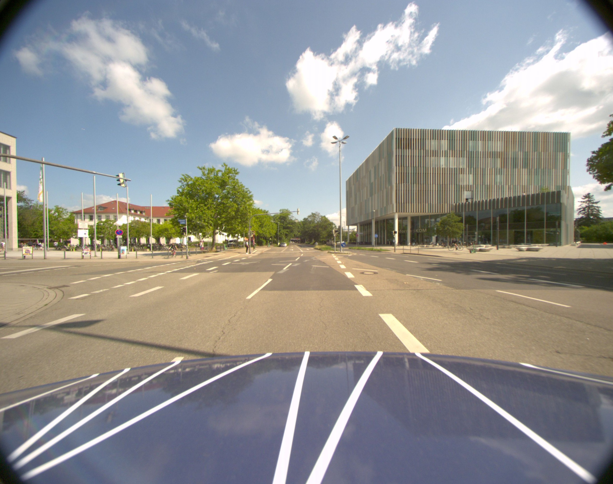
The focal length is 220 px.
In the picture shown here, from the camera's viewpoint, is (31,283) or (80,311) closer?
(80,311)

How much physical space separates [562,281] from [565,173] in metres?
73.2

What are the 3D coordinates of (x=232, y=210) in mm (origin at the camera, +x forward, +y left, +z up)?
(26797, 9341, 4216)

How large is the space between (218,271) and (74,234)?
46.3 meters

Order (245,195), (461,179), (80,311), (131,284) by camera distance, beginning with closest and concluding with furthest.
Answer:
(80,311) < (131,284) < (245,195) < (461,179)

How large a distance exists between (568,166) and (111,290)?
3463 inches

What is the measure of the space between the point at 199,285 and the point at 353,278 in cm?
620

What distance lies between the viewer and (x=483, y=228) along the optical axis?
47.4 m

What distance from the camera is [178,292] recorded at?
7.53 m

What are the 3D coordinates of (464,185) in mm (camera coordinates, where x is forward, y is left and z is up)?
(51611, -37511, 14214)

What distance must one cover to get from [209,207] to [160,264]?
478 inches

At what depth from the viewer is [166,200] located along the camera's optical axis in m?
28.0

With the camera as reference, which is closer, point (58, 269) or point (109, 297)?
point (109, 297)

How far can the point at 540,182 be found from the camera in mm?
53105

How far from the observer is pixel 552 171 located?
175ft

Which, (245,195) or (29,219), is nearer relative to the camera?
(245,195)

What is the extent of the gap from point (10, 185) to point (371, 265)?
2288 inches

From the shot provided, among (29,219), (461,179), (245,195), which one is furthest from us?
(29,219)

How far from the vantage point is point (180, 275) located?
11.1m

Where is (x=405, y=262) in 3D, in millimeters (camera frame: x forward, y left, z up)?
(16077, -7308, -1327)

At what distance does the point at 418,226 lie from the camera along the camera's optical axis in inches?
2296

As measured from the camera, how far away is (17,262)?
19563mm

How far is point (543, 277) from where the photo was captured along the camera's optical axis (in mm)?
9299
